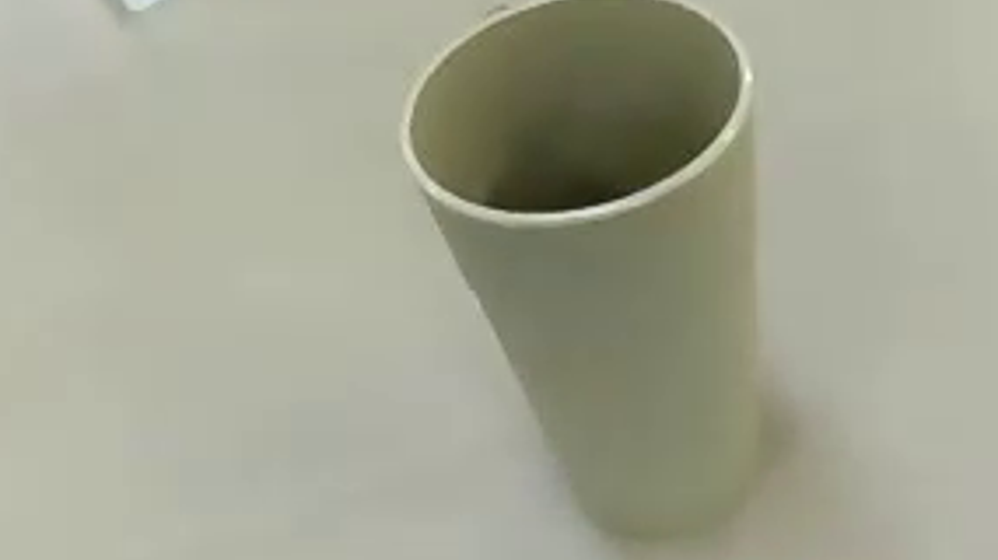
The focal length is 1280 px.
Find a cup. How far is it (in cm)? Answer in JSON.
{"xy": [604, 257], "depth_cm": 29.8}
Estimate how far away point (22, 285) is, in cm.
55.5
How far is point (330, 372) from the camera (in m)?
0.48
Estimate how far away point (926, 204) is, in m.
0.46
